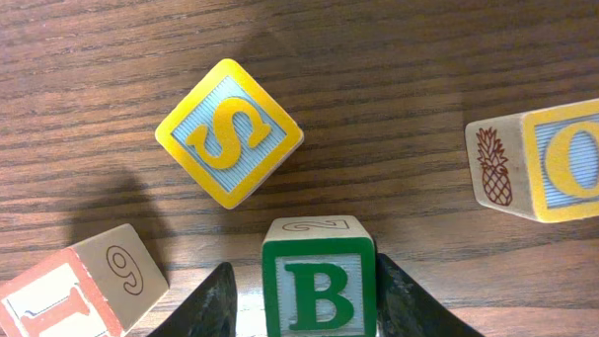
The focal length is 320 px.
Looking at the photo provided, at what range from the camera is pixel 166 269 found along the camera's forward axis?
116mm

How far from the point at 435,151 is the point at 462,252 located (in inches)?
1.46

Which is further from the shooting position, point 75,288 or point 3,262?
point 3,262

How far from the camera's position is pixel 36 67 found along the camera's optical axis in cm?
11.4

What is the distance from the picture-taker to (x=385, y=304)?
0.272 ft

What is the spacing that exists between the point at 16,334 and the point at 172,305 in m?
0.04

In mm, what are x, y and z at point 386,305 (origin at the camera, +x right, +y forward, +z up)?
(22, 82, -35)

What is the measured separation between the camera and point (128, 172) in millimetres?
115

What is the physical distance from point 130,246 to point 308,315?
0.218 ft

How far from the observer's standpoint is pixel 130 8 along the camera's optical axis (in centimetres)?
11.2

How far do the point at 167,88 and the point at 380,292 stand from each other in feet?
0.32

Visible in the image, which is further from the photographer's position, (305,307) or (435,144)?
(435,144)

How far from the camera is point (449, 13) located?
11.0 cm

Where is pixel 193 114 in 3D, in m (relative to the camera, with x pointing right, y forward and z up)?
(-0.028, 0.083, 0.014)

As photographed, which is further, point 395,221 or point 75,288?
point 395,221

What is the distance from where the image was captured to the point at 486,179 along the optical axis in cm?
10.3

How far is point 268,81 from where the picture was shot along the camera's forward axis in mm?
112

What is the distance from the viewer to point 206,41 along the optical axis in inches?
4.40

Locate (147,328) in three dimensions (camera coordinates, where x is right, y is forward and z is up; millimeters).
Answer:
(-57, 118, -60)

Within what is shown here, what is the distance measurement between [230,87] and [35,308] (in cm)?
8.1

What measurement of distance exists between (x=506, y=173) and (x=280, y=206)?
0.232 ft
